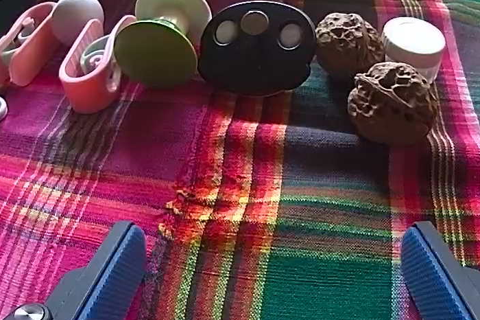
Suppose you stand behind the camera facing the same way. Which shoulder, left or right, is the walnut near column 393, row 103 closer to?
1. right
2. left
1.
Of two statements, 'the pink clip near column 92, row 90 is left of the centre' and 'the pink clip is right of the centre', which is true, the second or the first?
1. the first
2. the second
1.
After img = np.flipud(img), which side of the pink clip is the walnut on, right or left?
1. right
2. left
1.
